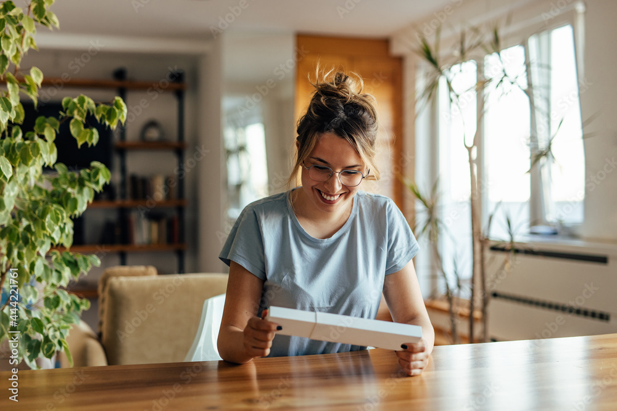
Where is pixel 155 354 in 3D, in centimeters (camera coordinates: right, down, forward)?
(-63, 61, 230)

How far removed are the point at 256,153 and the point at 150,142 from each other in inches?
49.9

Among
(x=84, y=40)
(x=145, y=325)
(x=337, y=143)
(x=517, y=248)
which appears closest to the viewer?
(x=337, y=143)

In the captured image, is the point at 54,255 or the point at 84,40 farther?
the point at 84,40

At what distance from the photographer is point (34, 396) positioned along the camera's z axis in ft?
3.15

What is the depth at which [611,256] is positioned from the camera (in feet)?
9.71

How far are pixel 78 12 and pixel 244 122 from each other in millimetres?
1576

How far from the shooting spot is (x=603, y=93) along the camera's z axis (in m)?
3.29

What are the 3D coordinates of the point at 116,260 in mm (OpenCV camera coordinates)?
(-1993, 569, 5812)

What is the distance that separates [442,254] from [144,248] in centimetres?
284

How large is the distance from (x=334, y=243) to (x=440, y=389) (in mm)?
472

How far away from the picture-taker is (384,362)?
1191 mm

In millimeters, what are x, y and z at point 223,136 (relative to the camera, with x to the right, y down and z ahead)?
(-752, -613, 4973)

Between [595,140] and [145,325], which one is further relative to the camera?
[595,140]

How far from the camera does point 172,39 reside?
5.23m

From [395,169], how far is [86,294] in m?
3.09

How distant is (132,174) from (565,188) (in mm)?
4086

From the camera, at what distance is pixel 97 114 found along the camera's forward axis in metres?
1.71

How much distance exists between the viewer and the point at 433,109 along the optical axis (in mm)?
5238

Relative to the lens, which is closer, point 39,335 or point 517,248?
point 39,335

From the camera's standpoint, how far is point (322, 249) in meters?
1.38

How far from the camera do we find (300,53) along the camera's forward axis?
5023 mm

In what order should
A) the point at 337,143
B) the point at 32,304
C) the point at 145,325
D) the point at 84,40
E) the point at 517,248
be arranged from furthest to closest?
the point at 84,40, the point at 517,248, the point at 145,325, the point at 32,304, the point at 337,143
